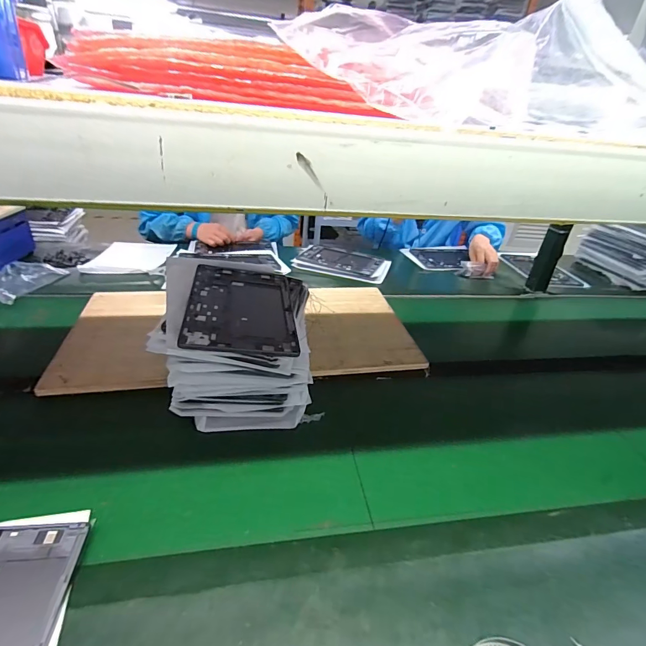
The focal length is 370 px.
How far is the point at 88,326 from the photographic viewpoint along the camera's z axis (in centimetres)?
73.6

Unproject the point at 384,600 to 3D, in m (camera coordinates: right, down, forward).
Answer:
(0.069, 0.309, 0.417)

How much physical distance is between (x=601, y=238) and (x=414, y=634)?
1.352 meters

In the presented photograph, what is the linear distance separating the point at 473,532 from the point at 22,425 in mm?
768

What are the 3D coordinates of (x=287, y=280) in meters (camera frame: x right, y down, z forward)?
(-0.070, -0.083, 0.732)

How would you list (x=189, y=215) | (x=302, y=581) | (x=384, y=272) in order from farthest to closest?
1. (x=189, y=215)
2. (x=384, y=272)
3. (x=302, y=581)

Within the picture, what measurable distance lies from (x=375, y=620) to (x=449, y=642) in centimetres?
8.2

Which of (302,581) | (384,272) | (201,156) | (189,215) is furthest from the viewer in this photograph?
(189,215)

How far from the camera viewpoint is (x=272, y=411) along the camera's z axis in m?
0.612

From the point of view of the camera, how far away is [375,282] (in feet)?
3.634

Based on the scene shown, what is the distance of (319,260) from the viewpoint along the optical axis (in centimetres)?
119.4

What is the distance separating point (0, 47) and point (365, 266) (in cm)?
96.1

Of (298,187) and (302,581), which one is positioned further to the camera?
(302,581)

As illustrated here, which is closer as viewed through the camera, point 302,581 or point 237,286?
point 302,581

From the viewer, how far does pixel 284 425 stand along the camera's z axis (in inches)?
24.22

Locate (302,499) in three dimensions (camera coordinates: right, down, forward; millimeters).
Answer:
(-29, 253, 537)

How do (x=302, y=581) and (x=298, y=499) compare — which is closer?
(x=302, y=581)

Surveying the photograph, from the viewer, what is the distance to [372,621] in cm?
40.0

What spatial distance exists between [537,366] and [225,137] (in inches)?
31.82

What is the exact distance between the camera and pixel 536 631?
0.409 m

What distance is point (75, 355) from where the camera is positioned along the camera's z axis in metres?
0.684

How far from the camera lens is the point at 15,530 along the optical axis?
1.415ft

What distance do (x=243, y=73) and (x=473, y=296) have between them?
1092 millimetres
